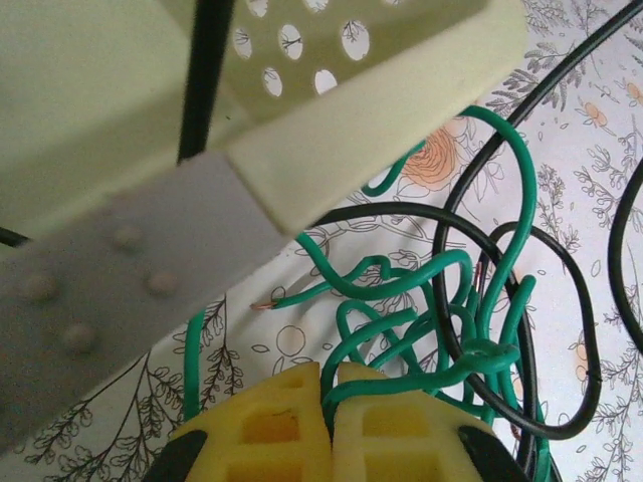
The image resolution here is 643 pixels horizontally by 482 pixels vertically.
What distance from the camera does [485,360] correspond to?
0.067 m

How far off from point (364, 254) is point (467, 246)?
0.047 m

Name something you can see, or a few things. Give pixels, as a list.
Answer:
- green cable (402,281)
- black cable (593,351)

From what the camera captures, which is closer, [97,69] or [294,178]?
[294,178]

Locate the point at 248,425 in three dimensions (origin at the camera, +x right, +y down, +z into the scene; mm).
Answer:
(-14, 33, 70)

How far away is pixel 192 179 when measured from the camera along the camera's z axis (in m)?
0.033

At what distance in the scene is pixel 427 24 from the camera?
7.5 centimetres

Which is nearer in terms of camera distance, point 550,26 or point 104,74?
point 104,74

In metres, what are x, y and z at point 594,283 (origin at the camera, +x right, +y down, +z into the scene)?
(0.123, 0.019, 0.177)

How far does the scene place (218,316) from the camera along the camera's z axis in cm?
11.0

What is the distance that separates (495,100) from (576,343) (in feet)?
0.387

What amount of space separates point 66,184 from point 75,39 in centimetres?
4.8

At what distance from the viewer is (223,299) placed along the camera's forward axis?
0.369ft

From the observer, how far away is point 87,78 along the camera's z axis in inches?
4.50

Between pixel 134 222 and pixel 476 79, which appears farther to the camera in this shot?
pixel 476 79

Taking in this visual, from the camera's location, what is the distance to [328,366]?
3.42 inches

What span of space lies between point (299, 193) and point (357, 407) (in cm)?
4.8

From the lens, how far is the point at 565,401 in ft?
0.489
